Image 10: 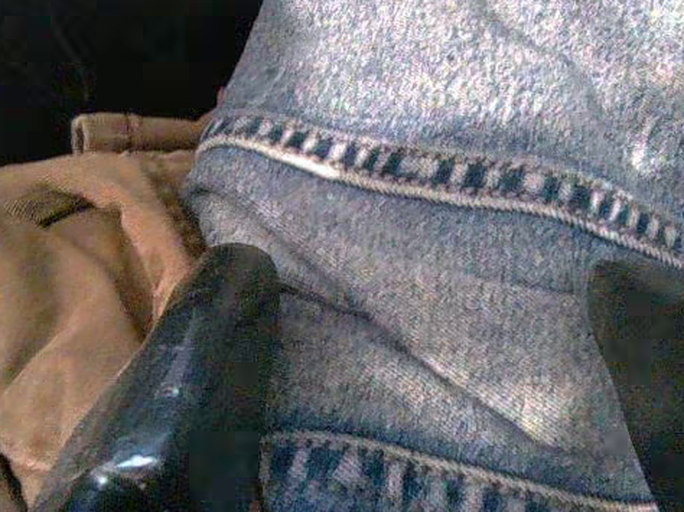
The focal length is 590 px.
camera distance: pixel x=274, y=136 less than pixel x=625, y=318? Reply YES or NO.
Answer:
NO
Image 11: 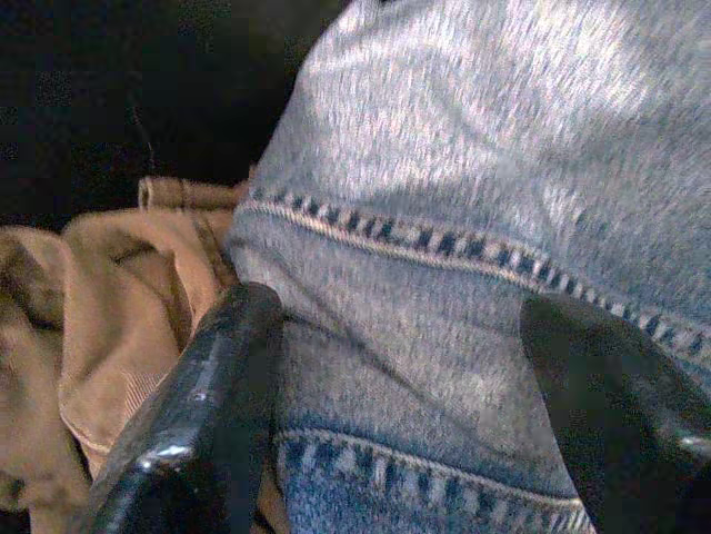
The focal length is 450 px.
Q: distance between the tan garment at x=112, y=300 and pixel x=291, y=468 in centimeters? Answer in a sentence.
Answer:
The straight-line distance between the tan garment at x=112, y=300 and pixel x=291, y=468 is 5.7 centimetres.
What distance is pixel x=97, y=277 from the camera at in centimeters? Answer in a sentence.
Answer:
The image puts pixel x=97, y=277 at a depth of 10.8 centimetres.
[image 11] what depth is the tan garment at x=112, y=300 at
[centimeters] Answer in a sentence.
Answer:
From the lens, the tan garment at x=112, y=300 is about 10.7 centimetres away.
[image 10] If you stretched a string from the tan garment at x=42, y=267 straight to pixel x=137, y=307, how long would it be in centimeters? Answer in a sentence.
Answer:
The actual distance between the tan garment at x=42, y=267 and pixel x=137, y=307 is close to 1.8 centimetres.
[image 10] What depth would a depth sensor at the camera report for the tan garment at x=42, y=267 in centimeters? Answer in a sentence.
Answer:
The range from the camera to the tan garment at x=42, y=267 is 10.7 centimetres.
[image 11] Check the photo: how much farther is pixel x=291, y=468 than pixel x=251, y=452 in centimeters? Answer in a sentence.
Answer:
Pixel x=291, y=468 sits deeper in the scene than pixel x=251, y=452, by 2.3 centimetres.
